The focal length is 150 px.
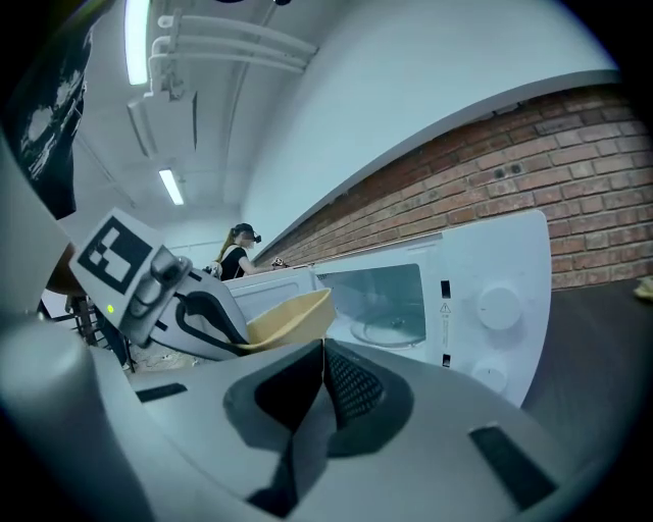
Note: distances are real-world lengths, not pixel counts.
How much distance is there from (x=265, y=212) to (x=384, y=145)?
173.6cm

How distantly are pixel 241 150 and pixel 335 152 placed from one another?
86.74 inches

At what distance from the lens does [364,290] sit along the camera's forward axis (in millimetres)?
532

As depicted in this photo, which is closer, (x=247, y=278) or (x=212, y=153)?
(x=247, y=278)

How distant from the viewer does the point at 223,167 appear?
2298mm

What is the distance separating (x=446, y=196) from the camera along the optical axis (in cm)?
50.3

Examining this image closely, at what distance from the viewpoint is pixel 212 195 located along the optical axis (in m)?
2.999

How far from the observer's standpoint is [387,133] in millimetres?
514

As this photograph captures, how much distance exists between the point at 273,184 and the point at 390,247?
1.728m

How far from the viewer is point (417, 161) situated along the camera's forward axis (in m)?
0.557

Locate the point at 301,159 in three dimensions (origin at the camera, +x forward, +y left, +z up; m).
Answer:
(1.055, 0.182, 0.805)

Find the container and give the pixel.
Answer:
(291, 317)

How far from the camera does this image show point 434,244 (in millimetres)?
158

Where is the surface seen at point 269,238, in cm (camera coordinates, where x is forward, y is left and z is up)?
(193.0, 71.8, 32.9)

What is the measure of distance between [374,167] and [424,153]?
242 mm

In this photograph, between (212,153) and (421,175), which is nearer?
(421,175)

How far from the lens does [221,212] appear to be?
3471 millimetres
